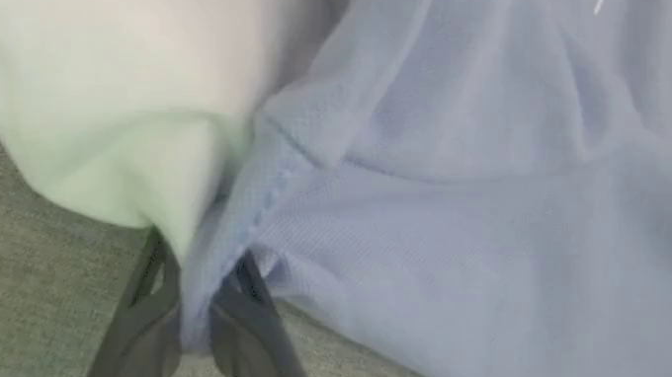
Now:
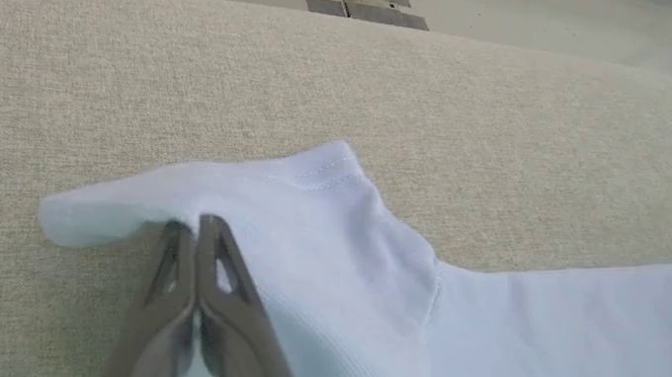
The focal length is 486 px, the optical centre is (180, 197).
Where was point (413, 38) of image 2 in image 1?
out of view
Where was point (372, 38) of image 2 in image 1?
out of view
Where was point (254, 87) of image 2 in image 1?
out of view
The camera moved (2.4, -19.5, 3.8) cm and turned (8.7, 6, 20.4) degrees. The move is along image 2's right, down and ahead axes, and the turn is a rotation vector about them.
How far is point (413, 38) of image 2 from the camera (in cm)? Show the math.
Match in image 1: out of view, so can't triangulate
Estimated depth ≈ 28.7 cm
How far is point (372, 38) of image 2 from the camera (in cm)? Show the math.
Match in image 1: out of view, so can't triangulate
Estimated depth ≈ 27.5 cm
